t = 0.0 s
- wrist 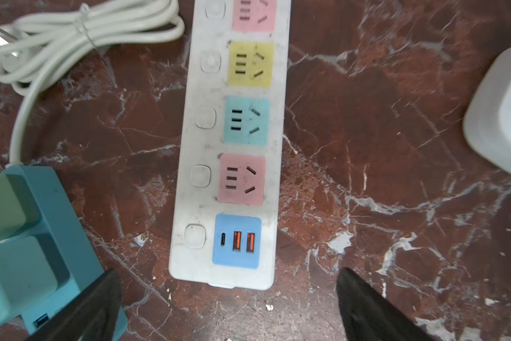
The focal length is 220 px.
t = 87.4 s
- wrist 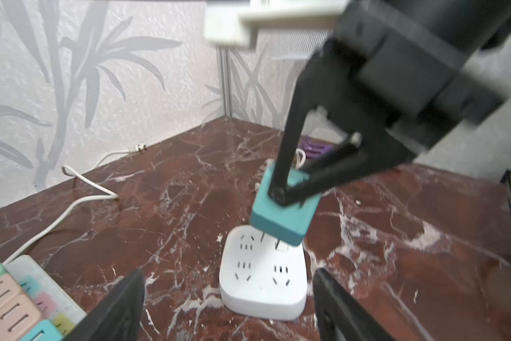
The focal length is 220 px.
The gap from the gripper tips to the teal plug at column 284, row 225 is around 7.3 centimeters.
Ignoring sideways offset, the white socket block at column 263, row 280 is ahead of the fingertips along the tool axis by 9.6 centimeters.
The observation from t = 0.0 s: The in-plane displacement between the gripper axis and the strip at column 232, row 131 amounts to 0.4 centimeters to the right and 2.8 centimeters up.
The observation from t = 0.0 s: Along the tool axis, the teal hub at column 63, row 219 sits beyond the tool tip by 8.6 centimeters.
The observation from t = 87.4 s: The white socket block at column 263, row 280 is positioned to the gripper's right.
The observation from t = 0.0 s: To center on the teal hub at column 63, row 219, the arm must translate left.
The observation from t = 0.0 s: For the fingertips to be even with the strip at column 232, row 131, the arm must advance 9.7 centimeters.
